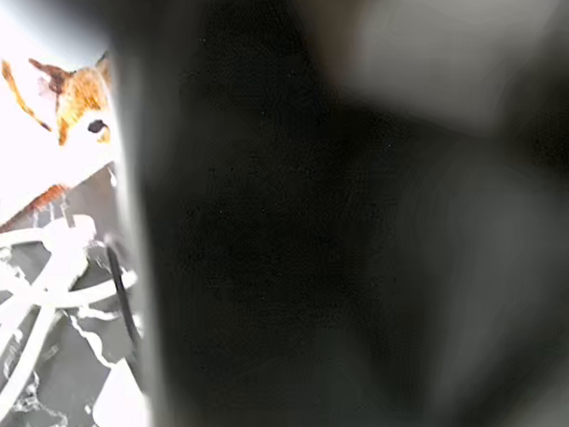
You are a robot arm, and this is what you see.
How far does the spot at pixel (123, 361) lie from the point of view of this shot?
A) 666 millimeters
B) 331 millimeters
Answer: B)
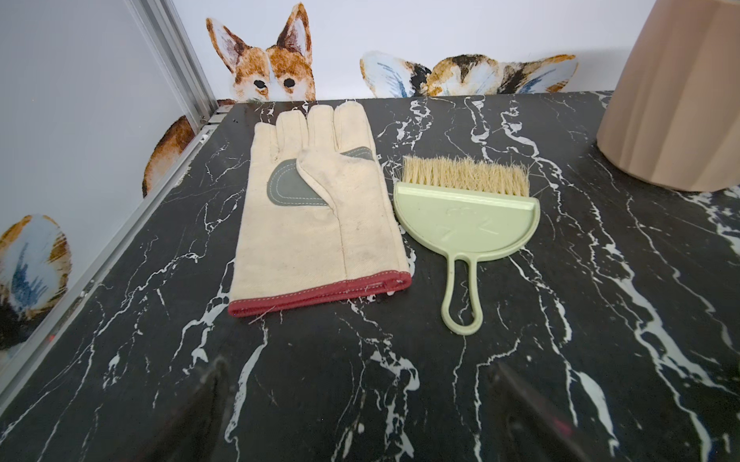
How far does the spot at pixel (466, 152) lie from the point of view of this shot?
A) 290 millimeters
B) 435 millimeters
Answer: A)
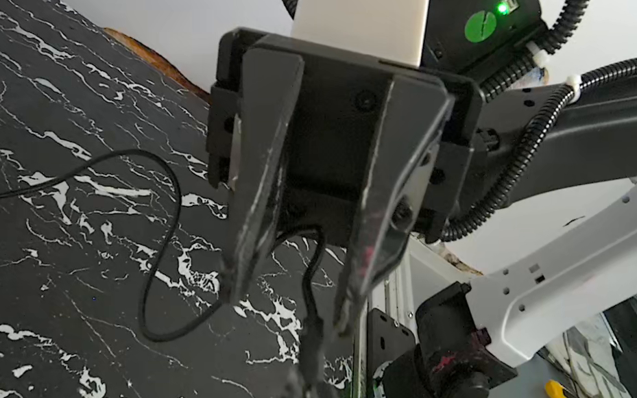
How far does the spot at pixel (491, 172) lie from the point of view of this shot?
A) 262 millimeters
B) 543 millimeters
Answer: A)
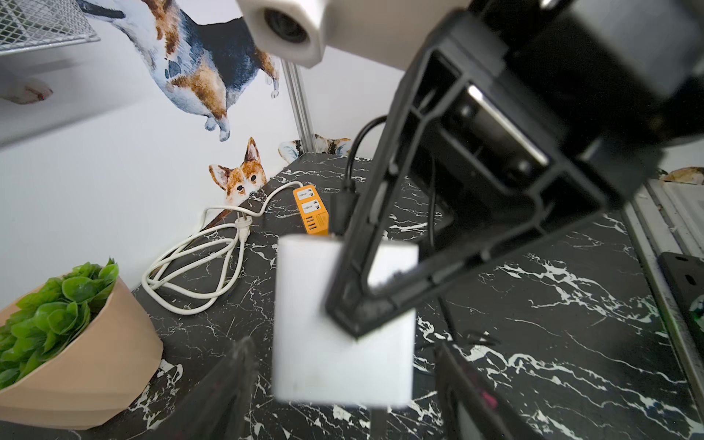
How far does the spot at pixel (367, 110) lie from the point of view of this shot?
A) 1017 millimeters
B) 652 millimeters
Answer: B)
